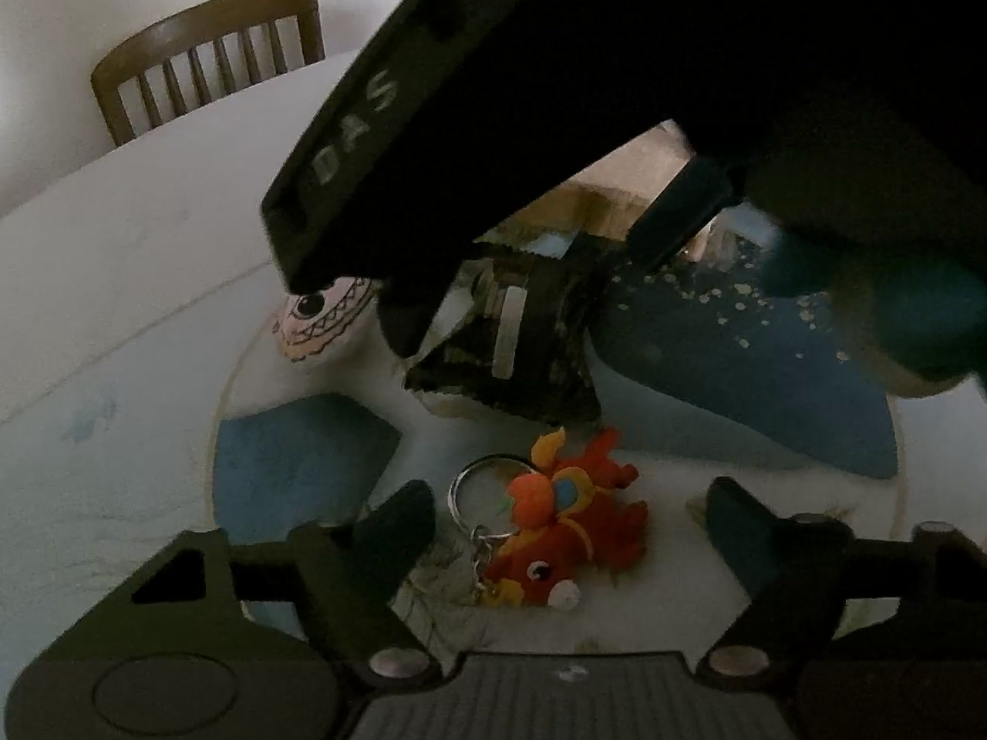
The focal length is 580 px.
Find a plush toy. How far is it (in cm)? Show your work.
Location: (569, 516)
Edges: (511, 513), (645, 524)
Apparent span = sqrt((645 - 511)^2 + (524 - 513)^2) = 134 px
Actual span: about 3.6 cm
Depth = focal length * actual span / apparent span = 580 * 3.6 / 134 = 15.6 cm
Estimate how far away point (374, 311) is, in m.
0.183
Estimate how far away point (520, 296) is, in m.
0.174
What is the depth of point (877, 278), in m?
0.076
